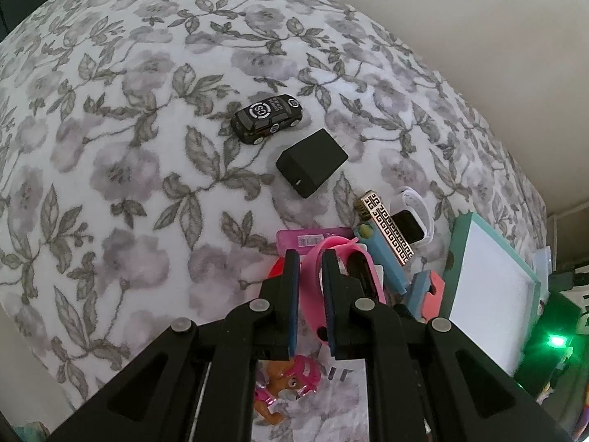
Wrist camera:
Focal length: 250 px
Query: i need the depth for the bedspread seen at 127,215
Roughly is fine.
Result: Estimated at 7 inches.
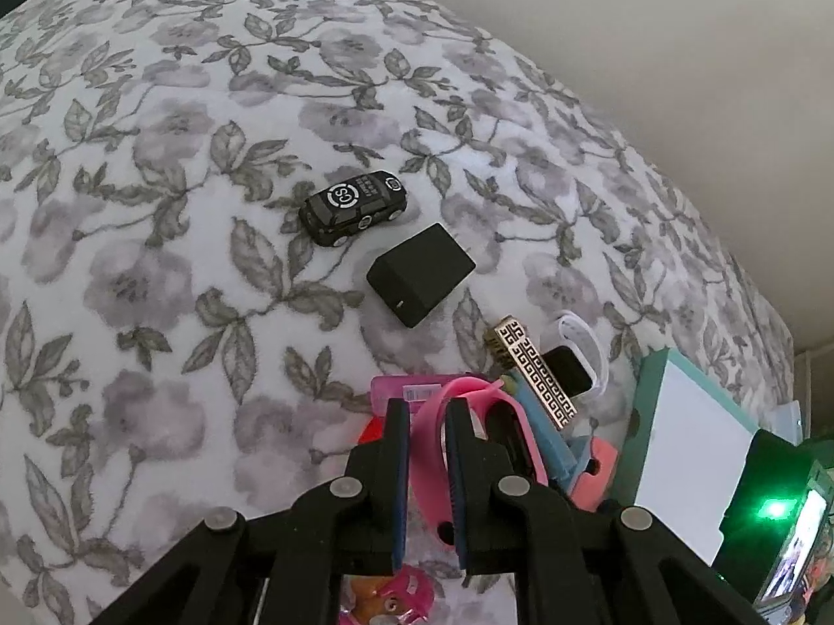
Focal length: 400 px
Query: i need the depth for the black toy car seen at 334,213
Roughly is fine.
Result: Estimated at 9 inches.
